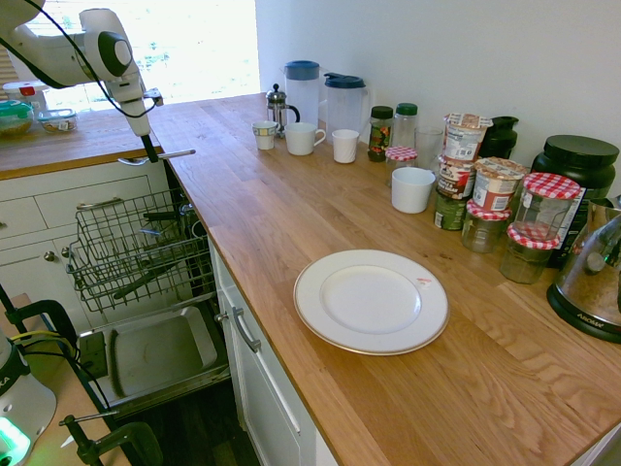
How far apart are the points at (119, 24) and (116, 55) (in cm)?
11.3
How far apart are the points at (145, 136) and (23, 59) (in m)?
0.28
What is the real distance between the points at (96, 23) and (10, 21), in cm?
20.4
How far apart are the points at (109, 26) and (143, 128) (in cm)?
20.8
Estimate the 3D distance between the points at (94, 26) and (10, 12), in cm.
21.6
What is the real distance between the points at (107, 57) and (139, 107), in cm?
12.1
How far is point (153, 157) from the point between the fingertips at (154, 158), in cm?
1.3
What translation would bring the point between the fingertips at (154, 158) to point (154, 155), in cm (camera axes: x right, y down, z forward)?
0.6, -0.5, -1.5
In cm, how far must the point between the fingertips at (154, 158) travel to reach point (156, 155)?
1.7
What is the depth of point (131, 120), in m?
0.84
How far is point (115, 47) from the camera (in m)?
0.75
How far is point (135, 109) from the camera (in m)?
0.83
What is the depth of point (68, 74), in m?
0.74
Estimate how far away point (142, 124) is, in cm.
84.8
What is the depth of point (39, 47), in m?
0.71
